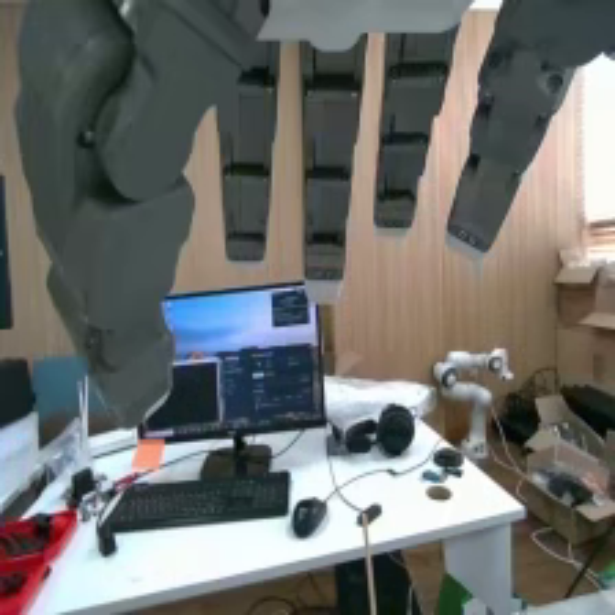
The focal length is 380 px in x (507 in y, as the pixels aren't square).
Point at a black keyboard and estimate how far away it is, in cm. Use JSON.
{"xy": [218, 501], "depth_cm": 90.8}
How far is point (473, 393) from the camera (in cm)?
260.9
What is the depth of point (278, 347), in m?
1.079
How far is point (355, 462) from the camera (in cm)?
105.2
